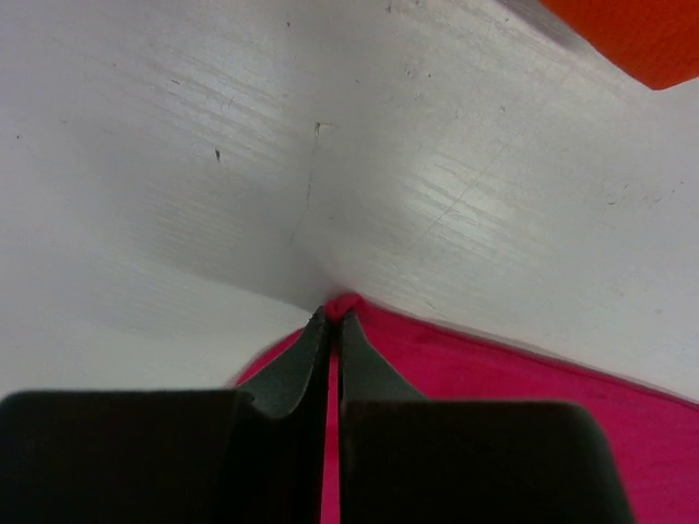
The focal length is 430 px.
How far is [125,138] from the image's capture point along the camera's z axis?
114 mm

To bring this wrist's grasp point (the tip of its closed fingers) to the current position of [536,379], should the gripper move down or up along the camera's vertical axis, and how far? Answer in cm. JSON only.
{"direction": "down", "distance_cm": 2.1}

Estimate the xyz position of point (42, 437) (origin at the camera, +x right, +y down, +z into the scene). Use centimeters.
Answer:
(-2.4, 1.3, 3.2)

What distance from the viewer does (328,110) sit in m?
0.109

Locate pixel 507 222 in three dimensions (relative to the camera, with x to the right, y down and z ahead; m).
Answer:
(0.046, -0.013, 0.129)

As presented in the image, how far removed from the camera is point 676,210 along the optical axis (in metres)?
0.126

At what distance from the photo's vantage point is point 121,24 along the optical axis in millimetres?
97

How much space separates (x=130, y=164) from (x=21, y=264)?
0.194 feet

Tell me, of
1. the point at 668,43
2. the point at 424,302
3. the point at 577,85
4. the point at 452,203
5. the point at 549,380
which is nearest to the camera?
the point at 668,43

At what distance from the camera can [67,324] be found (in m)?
0.155

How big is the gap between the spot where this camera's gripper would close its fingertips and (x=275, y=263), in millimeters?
32

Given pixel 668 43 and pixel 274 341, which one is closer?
pixel 668 43

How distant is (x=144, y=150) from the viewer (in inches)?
4.55

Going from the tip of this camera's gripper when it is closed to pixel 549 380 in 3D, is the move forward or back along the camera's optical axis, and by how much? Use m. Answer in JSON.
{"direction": "forward", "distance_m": 0.022}

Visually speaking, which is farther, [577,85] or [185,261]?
[185,261]

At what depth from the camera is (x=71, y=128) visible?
112 millimetres

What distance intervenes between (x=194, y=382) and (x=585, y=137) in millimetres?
165

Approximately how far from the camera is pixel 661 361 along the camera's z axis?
0.549 ft

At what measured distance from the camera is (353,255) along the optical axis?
0.449 feet

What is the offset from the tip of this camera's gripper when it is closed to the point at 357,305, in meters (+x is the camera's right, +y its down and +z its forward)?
(0.009, -0.011, 0.000)

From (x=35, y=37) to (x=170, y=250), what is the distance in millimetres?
63

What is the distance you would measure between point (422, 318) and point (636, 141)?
0.084 meters

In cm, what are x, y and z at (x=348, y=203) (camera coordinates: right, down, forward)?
(-0.2, -1.8, 12.5)

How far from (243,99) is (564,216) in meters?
0.098

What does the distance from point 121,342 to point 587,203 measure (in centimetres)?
16.9

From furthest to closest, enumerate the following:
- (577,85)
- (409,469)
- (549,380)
(549,380) → (577,85) → (409,469)

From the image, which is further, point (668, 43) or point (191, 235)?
point (191, 235)
